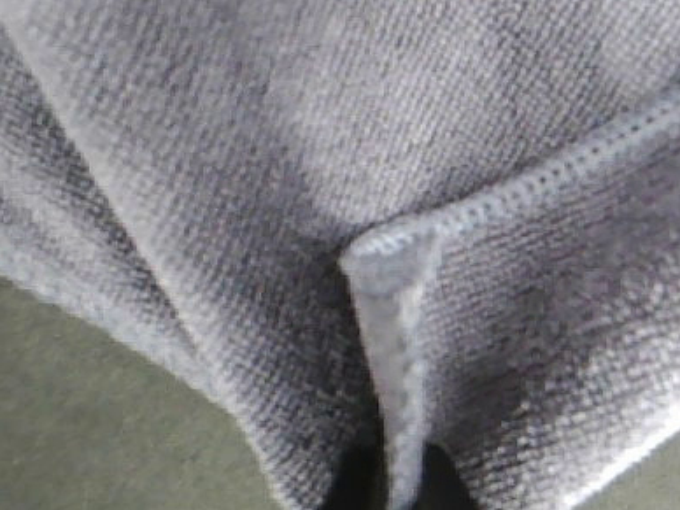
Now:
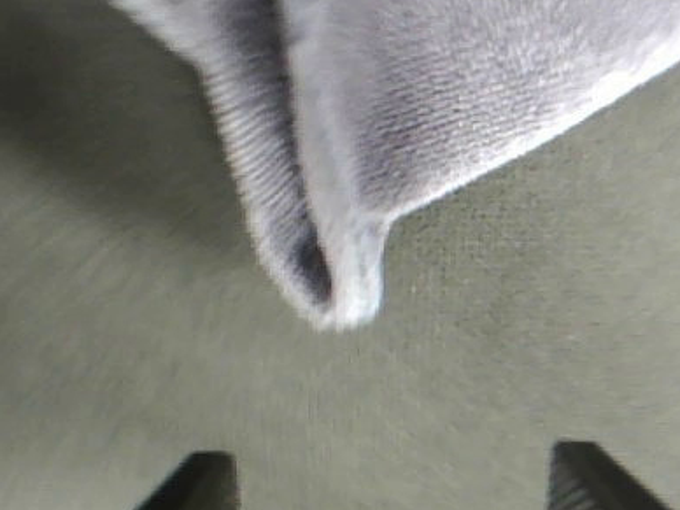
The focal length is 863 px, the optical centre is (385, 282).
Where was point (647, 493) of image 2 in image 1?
on the gripper
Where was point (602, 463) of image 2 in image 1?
on the gripper
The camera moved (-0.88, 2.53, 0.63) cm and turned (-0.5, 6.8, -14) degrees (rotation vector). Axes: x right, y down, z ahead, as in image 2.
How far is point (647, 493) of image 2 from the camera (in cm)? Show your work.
Same point in image 1: it moves with the camera, so can't triangulate
Estimated depth ~ 10.2 cm
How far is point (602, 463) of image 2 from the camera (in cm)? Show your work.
Same point in image 1: it moves with the camera, so can't triangulate
Estimated depth ~ 10.9 cm
